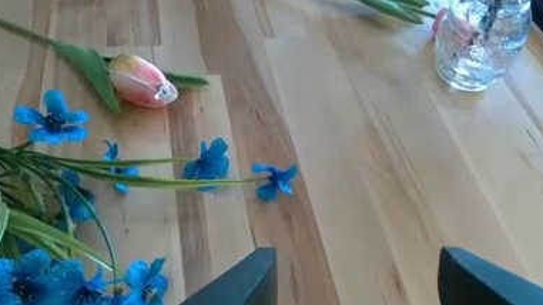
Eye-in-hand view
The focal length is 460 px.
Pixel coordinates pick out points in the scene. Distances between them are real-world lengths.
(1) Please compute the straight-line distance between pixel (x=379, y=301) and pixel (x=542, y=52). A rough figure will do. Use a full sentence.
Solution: In the real scene, pixel (x=379, y=301) and pixel (x=542, y=52) are separated by 36 centimeters, point to point.
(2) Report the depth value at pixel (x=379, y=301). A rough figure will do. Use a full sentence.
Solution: Pixel (x=379, y=301) sits 27 centimeters from the camera.
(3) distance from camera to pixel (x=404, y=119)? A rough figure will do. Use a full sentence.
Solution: From where the picture was taken, pixel (x=404, y=119) is about 38 centimeters away.
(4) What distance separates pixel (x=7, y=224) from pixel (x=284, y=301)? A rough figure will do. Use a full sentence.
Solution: From pixel (x=7, y=224) to pixel (x=284, y=301) it is 15 centimeters.
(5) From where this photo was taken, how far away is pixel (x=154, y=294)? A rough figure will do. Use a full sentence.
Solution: Measured from the camera, pixel (x=154, y=294) is 26 centimeters away.
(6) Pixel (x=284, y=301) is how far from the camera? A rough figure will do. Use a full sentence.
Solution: The depth of pixel (x=284, y=301) is 27 centimeters.
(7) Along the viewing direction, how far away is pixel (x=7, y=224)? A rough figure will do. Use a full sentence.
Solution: The z-distance from the camera to pixel (x=7, y=224) is 25 centimeters.
